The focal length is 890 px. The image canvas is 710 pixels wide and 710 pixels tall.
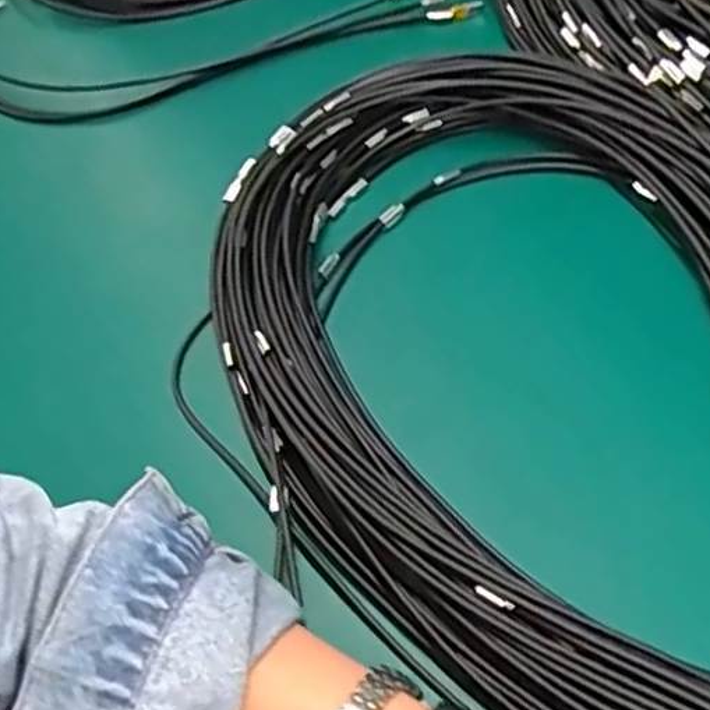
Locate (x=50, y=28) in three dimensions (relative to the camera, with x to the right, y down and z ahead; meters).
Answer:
(-0.224, -0.239, 0.682)

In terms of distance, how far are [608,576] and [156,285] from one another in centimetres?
47.0

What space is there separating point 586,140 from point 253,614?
35.3 centimetres

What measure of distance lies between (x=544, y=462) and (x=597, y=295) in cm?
11.3

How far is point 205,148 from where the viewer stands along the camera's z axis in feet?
2.218

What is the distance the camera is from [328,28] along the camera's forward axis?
641mm

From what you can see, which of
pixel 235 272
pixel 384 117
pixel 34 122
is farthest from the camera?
pixel 34 122

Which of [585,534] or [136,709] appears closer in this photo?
[136,709]

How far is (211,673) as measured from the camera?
0.297 m

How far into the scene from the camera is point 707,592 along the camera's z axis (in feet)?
1.749

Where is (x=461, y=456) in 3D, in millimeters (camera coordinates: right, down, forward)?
(71, 68, 589)

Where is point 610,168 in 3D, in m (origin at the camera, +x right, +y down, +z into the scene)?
(0.151, -0.110, 0.539)

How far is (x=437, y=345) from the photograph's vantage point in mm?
563

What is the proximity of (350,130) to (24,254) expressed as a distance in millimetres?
370

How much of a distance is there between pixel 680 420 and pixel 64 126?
0.452m

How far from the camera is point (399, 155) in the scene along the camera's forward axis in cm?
55.5

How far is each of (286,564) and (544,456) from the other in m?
0.231

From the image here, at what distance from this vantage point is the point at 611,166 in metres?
0.540

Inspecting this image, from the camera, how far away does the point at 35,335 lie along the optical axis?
85.8 cm

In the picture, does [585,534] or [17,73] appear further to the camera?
[17,73]

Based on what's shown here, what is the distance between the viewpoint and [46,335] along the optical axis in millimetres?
857

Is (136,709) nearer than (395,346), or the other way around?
(136,709)

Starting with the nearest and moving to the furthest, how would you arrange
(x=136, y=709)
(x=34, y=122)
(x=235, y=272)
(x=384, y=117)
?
(x=136, y=709)
(x=235, y=272)
(x=384, y=117)
(x=34, y=122)
